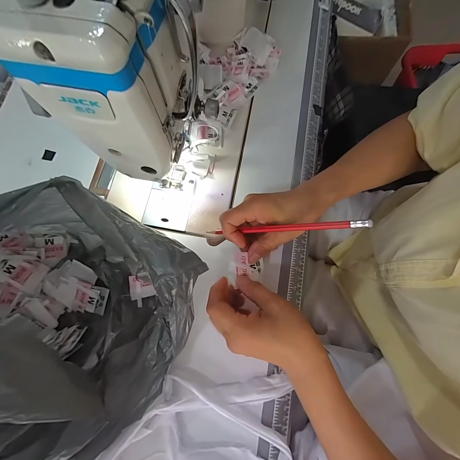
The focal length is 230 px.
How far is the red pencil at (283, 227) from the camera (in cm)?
26.5
